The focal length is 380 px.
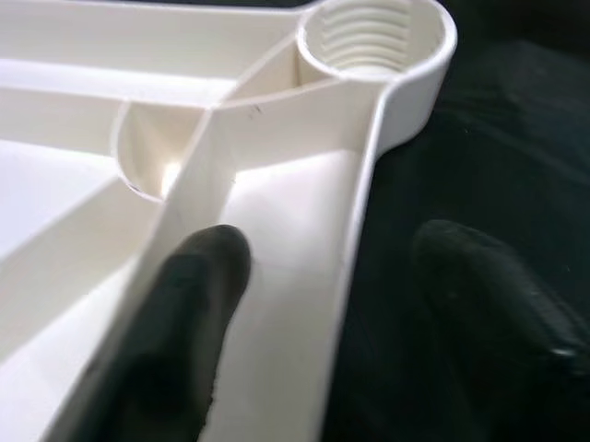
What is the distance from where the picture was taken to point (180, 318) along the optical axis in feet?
0.197

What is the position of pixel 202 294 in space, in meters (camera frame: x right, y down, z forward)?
(-0.018, 0.013, 0.067)

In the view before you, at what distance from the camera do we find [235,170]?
0.147 metres

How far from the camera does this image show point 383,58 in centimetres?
15.5

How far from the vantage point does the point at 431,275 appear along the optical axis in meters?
0.081

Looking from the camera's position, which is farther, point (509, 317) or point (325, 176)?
point (325, 176)

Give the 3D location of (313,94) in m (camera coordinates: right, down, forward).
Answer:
(0.005, -0.044, 0.130)

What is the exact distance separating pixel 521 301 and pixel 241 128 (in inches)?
4.16

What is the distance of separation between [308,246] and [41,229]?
0.284 feet

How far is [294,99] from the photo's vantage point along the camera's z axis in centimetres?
13.4

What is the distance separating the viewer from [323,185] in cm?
13.4

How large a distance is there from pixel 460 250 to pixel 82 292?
0.380 feet

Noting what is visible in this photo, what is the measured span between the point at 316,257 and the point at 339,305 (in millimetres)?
35

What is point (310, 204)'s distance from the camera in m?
0.131

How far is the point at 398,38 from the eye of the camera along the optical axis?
0.500 ft

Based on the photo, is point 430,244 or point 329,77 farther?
point 329,77

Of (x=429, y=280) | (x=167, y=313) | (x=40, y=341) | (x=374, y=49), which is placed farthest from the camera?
(x=374, y=49)

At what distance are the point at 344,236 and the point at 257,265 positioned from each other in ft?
0.099

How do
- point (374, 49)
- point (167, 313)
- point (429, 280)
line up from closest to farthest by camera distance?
point (167, 313), point (429, 280), point (374, 49)

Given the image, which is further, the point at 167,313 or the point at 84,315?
the point at 84,315

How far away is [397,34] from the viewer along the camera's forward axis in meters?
0.156

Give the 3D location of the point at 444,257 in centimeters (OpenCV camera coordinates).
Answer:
(2.9, 0.7, 7.5)

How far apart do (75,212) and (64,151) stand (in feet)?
0.198
